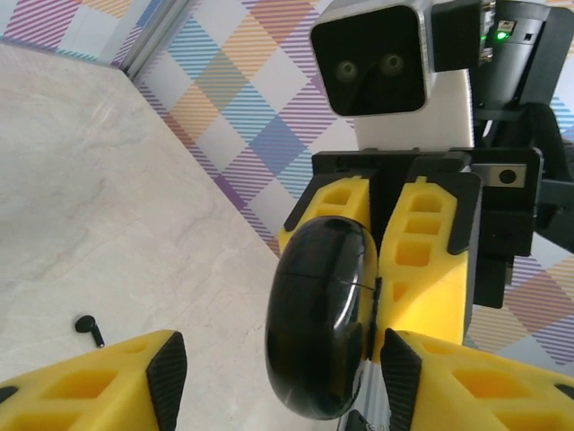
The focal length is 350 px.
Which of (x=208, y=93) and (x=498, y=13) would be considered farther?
(x=208, y=93)

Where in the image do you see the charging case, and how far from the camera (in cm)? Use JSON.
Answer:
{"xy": [323, 328], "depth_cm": 7.6}

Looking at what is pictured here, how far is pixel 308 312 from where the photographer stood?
0.08m

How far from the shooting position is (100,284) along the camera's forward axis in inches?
14.13

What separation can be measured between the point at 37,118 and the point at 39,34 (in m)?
0.21

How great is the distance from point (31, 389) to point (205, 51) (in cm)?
75.6

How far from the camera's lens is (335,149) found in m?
0.67

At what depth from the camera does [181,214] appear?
0.54 m

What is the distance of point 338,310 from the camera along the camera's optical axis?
7.8 cm

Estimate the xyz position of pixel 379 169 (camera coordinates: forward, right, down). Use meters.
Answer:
(0.156, 0.043, -0.021)

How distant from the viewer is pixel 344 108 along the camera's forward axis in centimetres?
15.0

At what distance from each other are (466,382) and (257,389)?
0.40m

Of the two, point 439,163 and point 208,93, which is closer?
point 439,163

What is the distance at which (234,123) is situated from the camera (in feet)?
2.38

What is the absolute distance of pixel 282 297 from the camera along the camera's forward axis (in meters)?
0.08

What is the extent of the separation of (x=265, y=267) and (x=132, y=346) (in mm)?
544

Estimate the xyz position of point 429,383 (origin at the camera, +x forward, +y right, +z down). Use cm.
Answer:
(6.8, 2.9, 3.2)

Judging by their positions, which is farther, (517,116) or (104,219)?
(104,219)
